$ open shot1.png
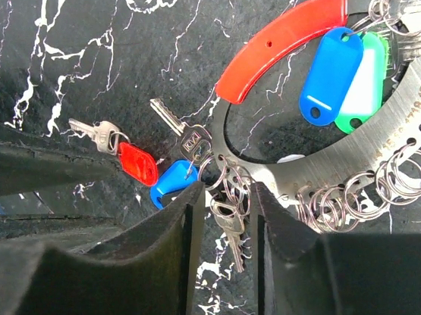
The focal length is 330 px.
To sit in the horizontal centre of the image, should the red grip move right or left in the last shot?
left
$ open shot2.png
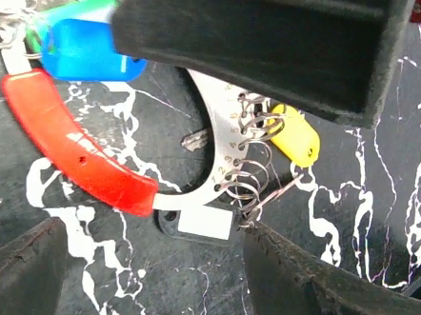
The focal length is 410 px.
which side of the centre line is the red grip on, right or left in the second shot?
left
